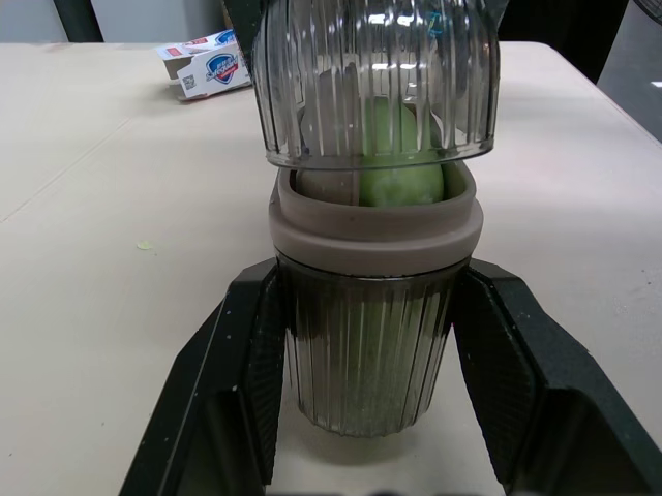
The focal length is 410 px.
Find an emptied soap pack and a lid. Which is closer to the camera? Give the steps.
Emptied soap pack: at (208, 66), depth: about 34.1 cm
Lid: at (400, 113), depth: about 6.8 cm
Depths: 6.8 < 34.1
Closer to the camera: lid
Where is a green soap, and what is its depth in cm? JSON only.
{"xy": [417, 185], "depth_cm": 7.4}
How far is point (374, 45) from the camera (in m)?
0.066
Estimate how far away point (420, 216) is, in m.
0.072
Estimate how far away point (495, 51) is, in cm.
7.2
